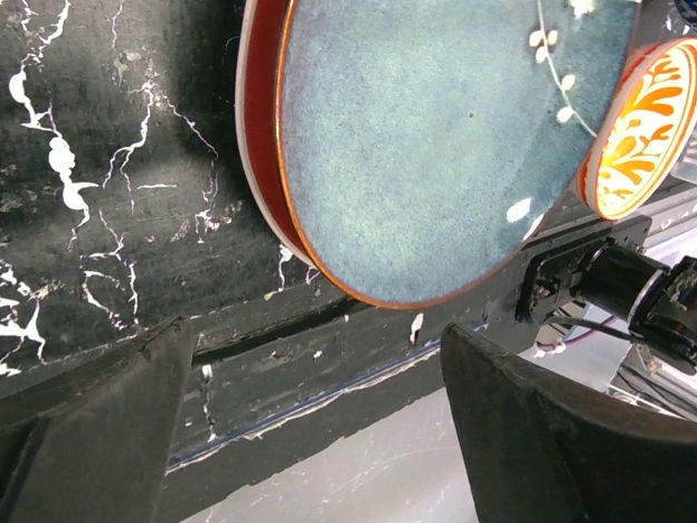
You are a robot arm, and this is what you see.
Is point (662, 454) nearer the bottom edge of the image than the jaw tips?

yes

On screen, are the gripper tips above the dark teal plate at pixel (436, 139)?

no

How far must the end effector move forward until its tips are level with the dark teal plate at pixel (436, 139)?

about 11 cm

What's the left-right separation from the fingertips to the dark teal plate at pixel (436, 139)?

right: 6 cm

